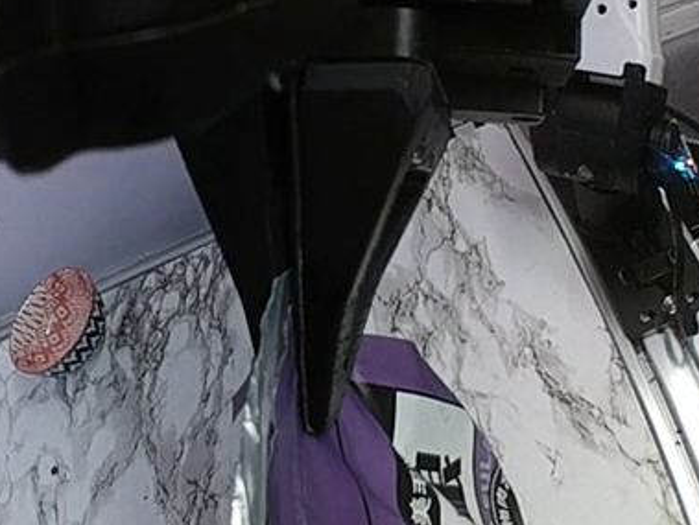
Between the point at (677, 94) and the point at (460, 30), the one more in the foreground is the point at (460, 30).
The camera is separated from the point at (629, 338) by 39.2 cm.
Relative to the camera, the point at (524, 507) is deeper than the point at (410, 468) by 20.5 cm.
